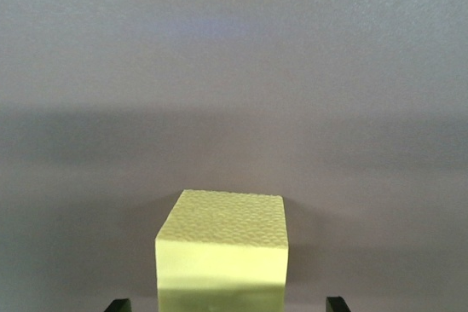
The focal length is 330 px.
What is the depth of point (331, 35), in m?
0.16
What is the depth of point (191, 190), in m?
0.19
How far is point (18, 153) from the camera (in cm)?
18.7
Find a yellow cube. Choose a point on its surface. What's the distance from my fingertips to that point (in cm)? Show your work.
Where the fingertips would meet: pixel (230, 302), depth: about 16.4 cm
Yellow cube: pixel (221, 268), depth: about 13.3 cm
Forward = object depth - fingertip depth = 13.3 - 16.4 = -3.1 cm
Right of the fingertips: about -0.2 cm
Down from the fingertips: about -2.5 cm
Straight-line distance = sqrt(forward^2 + right^2 + down^2) = sqrt((-3.1)^2 + (-0.2)^2 + (-2.5)^2) = 4.0 cm
